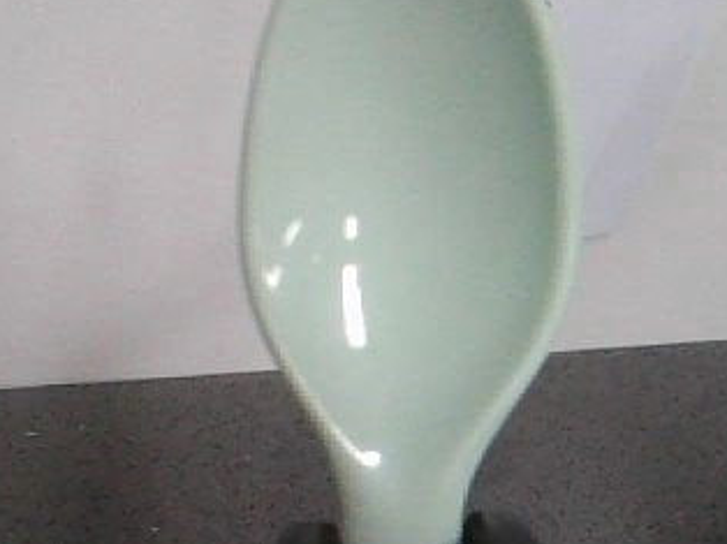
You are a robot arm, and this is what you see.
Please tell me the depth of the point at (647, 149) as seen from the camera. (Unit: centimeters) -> Approximately 63.6 centimeters.
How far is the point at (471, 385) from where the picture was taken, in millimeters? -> It's about 121 millimeters away.
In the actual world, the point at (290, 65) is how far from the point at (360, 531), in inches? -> Around 2.2 inches.
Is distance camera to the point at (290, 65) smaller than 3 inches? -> nope
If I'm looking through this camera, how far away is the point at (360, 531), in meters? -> Depth: 0.113 meters.
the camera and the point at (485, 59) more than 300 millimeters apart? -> nope
